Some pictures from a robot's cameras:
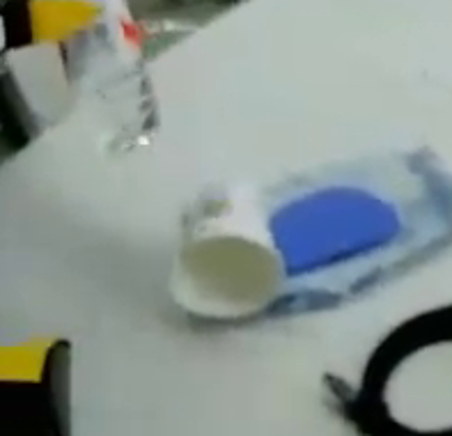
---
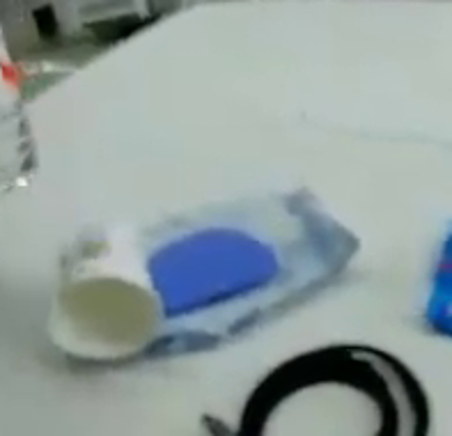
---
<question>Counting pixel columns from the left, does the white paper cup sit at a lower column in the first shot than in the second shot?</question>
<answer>no</answer>
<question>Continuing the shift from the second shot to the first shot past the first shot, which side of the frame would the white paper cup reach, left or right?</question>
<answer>right</answer>
